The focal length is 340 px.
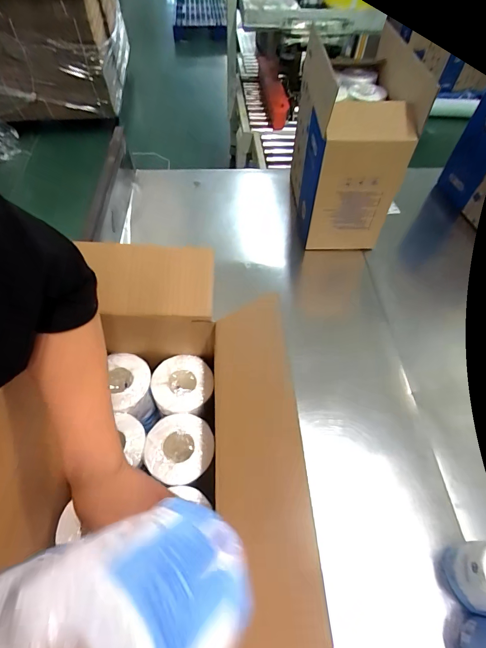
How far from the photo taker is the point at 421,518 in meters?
0.646

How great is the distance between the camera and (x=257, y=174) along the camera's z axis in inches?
49.05

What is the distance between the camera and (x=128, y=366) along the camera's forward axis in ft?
1.745

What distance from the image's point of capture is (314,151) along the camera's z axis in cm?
87.8

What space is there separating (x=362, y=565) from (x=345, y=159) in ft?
2.832

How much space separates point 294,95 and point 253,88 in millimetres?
300

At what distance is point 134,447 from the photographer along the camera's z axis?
46.8cm

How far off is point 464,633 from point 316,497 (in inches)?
11.36

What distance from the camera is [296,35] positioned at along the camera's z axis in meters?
1.784

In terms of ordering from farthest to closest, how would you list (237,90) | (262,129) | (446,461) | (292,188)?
(237,90) → (262,129) → (292,188) → (446,461)

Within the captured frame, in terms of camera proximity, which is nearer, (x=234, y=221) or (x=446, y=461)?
(x=446, y=461)

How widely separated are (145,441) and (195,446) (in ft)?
0.233

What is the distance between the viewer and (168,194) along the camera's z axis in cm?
122.3

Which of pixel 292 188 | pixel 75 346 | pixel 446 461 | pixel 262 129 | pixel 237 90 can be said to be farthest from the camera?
pixel 237 90

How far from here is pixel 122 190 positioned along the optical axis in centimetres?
127.1

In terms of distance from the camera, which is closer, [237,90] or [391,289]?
[391,289]

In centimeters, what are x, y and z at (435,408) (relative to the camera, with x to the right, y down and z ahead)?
(41.9, 18.4, 73.6)

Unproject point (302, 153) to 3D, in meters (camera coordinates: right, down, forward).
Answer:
(0.185, -0.526, 1.040)

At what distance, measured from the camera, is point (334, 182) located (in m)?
0.849

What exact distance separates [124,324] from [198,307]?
12.9 centimetres

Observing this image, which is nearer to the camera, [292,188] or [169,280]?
[169,280]

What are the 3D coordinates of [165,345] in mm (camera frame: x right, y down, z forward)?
(-124, 34, 538)

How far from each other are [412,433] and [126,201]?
1186 mm
